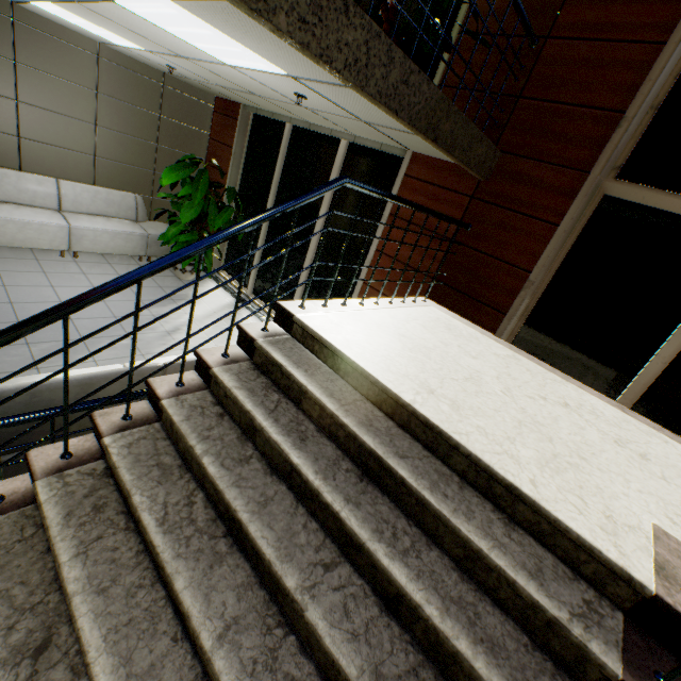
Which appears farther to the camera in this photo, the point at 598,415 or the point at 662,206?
the point at 662,206

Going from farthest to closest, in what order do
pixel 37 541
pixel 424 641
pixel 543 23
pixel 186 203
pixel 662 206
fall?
pixel 186 203 > pixel 543 23 > pixel 662 206 > pixel 37 541 > pixel 424 641

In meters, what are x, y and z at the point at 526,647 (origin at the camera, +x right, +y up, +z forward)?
(0.72, -1.19, 1.32)

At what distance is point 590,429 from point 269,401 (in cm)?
229

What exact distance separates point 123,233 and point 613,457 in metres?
7.53

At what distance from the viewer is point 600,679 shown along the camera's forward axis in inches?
48.1

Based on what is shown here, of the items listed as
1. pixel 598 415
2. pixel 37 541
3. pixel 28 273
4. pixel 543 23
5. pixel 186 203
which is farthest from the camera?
pixel 186 203

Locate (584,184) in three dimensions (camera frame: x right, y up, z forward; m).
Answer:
(2.29, 1.46, 3.20)

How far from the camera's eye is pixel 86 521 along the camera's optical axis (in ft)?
5.46

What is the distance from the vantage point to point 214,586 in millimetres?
1453

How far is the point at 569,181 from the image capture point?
3.29m

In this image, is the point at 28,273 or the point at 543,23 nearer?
the point at 543,23

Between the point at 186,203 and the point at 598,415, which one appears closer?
the point at 598,415

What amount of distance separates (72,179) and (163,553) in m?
7.12

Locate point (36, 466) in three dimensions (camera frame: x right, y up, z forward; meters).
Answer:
(-1.62, -0.67, 1.81)

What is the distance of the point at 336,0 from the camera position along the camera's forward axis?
66.1 inches

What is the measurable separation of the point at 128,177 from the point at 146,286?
7.99 feet

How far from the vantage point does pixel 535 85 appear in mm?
3379

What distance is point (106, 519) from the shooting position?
5.59 feet

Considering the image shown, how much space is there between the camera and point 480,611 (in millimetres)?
1382

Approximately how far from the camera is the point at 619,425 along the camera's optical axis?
2738mm

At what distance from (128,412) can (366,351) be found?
152 cm

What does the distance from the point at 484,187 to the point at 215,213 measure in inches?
166
